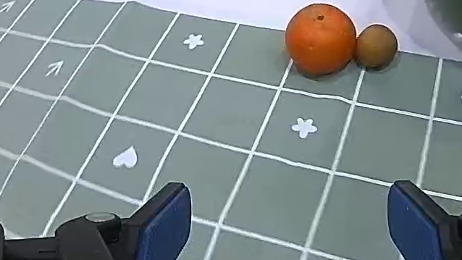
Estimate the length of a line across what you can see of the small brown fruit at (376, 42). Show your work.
Real size ≈ 2.8 cm
Opposite edges: (376, 24), (376, 69)
Size in the image = 69 − 24 = 45 px
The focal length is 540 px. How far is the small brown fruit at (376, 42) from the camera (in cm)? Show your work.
Depth = focal length × real size ÷ size in the image = 540 × 2.8 ÷ 45 = 33.6 cm
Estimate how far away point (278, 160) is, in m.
0.301
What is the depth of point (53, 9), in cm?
41.4
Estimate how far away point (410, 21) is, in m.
0.367
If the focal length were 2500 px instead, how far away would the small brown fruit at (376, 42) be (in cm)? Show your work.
Depth = focal length × real size ÷ size in the image = 2500 × 2.8 ÷ 45 = 155.6 cm
